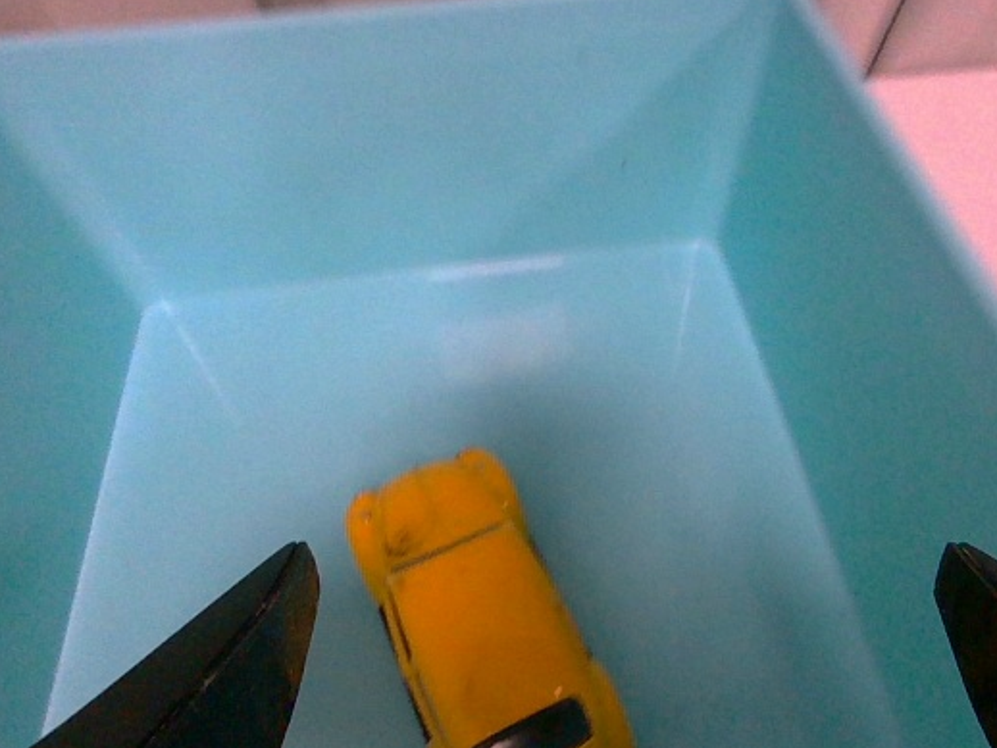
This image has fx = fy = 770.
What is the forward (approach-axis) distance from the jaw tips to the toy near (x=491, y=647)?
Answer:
roughly 4.3 cm
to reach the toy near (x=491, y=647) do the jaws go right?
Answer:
no
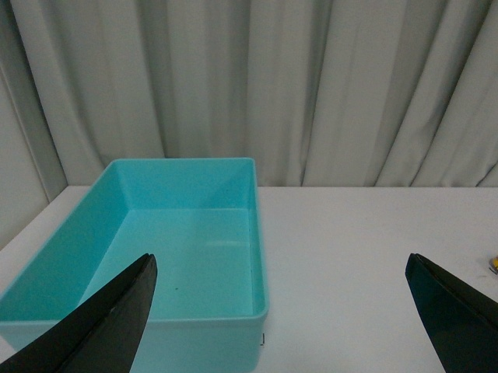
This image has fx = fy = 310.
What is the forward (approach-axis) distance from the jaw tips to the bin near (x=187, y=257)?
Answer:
roughly 27.1 cm
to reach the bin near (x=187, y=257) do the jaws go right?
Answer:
no
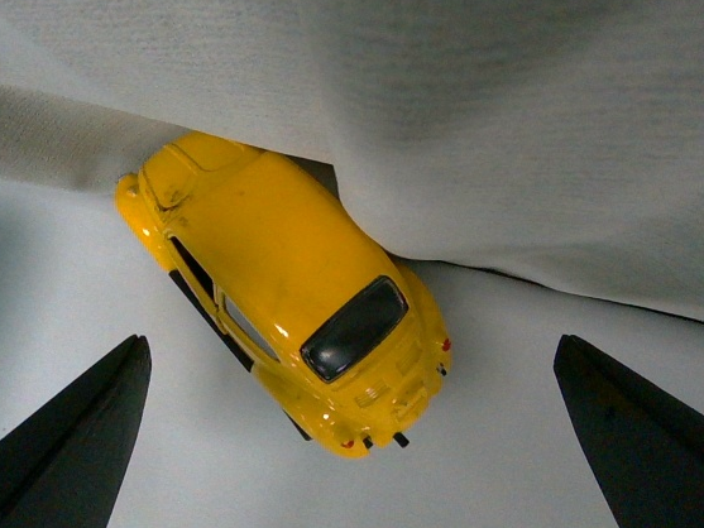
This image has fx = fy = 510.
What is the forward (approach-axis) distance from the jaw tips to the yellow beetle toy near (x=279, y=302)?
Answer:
roughly 0.6 cm
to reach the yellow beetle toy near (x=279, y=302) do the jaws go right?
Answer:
no
